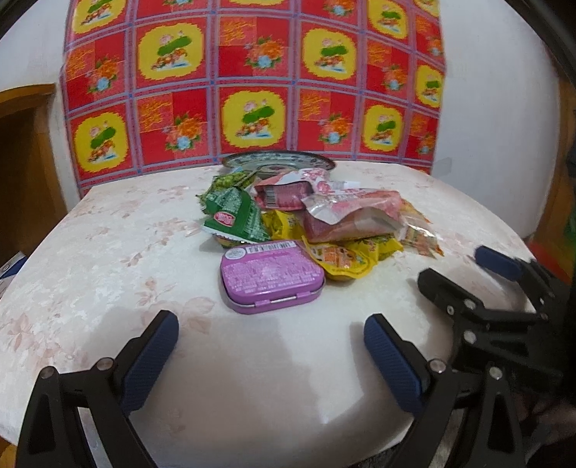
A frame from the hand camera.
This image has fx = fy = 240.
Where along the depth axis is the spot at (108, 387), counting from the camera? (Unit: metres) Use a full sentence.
Seen from the camera, the spot at (108, 387) lies at a depth of 0.046 m.
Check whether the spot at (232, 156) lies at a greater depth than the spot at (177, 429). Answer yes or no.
yes
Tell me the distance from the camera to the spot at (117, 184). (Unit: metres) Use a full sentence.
In camera coordinates, the spot at (117, 184) has a depth of 0.314 m.
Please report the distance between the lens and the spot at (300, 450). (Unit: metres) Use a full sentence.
The spot at (300, 450) lies at roughly 0.062 m from the camera.
